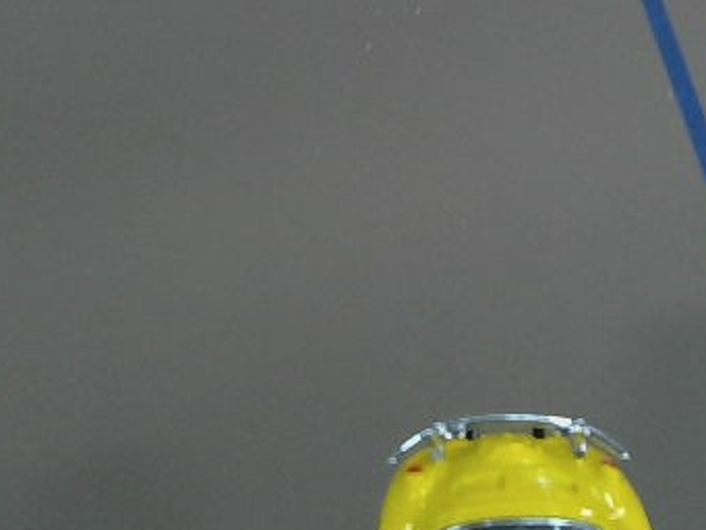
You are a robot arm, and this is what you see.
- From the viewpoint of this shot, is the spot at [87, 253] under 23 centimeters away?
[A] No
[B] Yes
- A
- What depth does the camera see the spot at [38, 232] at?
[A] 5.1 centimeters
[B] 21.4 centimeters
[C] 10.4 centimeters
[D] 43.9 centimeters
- D
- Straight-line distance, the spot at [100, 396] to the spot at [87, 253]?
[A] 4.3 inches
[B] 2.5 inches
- B
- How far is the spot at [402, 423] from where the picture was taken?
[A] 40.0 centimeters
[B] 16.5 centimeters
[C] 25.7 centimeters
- A
